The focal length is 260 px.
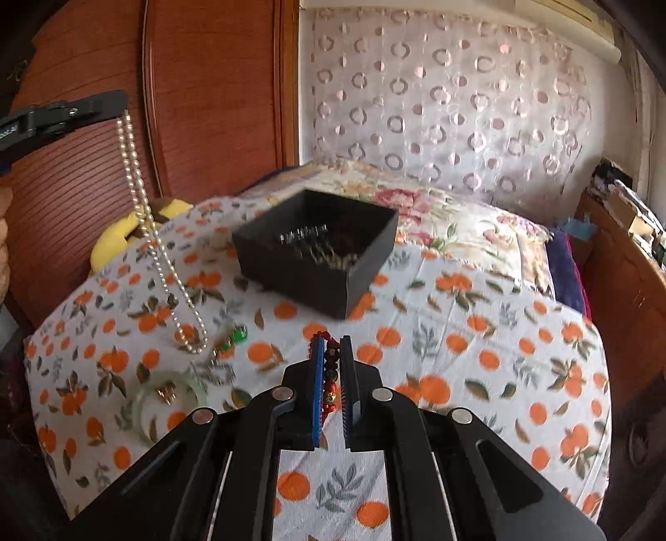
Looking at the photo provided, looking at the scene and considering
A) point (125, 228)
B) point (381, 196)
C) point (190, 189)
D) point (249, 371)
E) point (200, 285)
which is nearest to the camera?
point (249, 371)

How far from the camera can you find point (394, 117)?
1.661 meters

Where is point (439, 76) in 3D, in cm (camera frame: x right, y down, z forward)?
(77.8, -148.0, 128.9)

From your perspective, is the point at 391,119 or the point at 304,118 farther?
the point at 304,118

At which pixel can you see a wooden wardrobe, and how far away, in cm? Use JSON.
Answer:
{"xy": [208, 92], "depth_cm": 72.0}

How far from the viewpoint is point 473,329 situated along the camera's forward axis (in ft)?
0.698

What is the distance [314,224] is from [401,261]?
119 millimetres

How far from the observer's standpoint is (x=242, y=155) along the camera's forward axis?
1044 mm

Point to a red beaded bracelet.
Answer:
(329,375)

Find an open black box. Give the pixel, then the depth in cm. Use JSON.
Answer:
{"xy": [316, 246], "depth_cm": 27.9}

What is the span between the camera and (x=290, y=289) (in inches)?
9.15

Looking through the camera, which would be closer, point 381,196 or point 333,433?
point 333,433

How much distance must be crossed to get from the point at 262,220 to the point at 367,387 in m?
0.223

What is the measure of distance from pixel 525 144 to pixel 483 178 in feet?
1.540

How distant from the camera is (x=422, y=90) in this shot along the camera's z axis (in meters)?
1.423

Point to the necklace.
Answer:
[144,208]

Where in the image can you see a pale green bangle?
(140, 398)

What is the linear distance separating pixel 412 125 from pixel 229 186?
145.5 centimetres

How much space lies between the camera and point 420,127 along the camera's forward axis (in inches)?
63.75

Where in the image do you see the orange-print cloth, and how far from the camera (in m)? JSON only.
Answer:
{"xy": [458, 333], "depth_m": 0.210}

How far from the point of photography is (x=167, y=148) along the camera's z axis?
691 mm

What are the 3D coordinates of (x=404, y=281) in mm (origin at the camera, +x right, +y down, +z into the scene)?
(76, 0, 263)

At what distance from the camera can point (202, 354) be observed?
194mm
